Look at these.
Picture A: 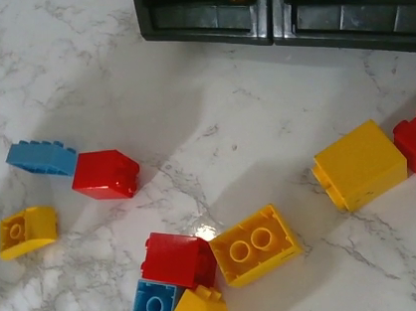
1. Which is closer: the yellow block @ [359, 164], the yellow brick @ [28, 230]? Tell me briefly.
It's the yellow block.
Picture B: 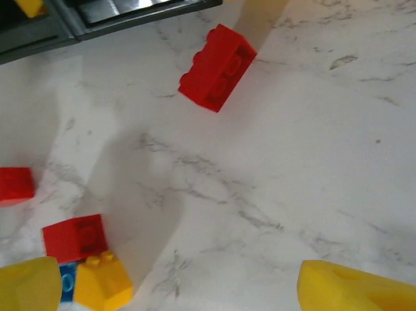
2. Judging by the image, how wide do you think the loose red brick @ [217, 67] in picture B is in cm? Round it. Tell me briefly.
My estimate is 5 cm.
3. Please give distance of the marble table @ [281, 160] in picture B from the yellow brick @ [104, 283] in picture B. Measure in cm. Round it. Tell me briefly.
15 cm
